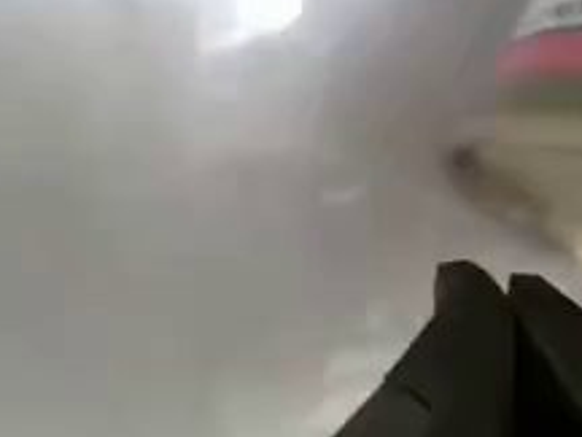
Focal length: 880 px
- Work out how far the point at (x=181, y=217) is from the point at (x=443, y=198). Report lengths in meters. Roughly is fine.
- ~0.04m.
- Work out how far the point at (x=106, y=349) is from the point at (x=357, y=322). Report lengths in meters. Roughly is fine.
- ~0.04m.
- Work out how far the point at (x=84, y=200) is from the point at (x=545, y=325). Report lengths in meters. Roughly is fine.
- ~0.07m.
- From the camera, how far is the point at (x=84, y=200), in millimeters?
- ~125mm.
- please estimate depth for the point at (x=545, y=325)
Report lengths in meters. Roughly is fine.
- ~0.08m.
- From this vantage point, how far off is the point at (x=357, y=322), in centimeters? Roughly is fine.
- ~14cm.
